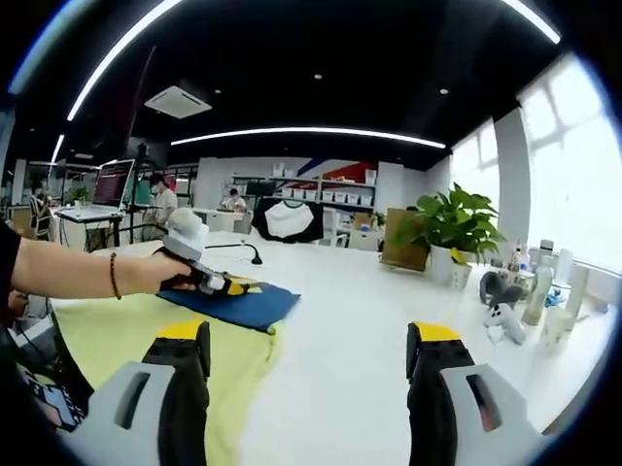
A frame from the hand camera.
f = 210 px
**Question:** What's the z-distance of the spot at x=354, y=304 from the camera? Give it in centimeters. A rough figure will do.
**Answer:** 42 centimeters

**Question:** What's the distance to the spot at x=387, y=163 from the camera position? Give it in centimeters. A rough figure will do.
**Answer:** 491 centimeters

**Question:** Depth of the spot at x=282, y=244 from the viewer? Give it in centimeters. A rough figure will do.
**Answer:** 110 centimeters

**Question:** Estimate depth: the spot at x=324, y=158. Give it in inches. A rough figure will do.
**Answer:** 203 inches

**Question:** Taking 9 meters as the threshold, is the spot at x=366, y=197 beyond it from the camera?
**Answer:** nope

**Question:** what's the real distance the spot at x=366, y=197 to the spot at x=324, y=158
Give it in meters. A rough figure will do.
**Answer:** 1.51 meters

